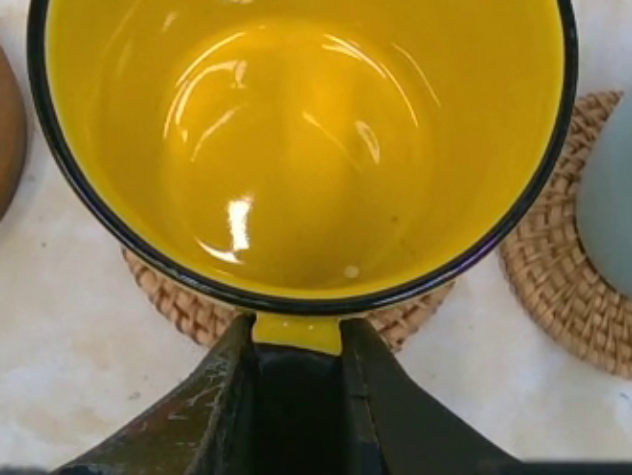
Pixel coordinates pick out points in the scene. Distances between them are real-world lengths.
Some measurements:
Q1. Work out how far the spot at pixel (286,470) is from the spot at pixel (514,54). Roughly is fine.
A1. 9 cm

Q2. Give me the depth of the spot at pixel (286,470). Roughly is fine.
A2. 12 cm

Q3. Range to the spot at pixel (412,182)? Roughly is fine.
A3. 17 cm

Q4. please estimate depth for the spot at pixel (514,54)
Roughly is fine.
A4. 14 cm

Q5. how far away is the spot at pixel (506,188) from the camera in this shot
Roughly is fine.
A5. 13 cm

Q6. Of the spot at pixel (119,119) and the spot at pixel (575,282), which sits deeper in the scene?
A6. the spot at pixel (575,282)

